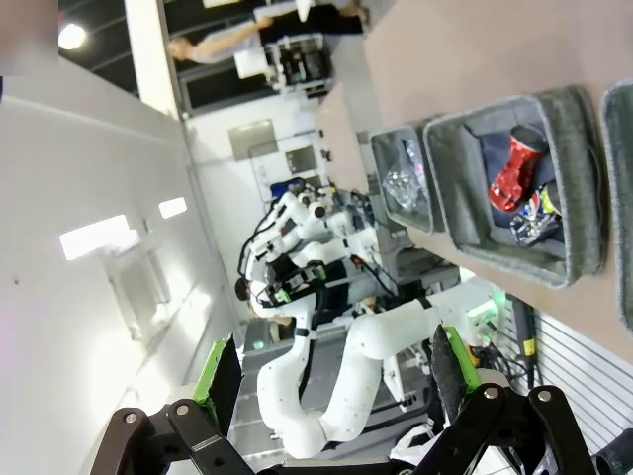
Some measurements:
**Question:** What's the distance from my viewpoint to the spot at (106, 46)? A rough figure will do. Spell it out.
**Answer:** Sixteen feet.

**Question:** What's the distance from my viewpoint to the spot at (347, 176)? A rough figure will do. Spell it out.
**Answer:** Seven feet.

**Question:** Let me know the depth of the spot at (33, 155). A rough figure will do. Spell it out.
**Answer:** Six feet.

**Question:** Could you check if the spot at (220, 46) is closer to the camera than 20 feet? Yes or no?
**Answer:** Yes.

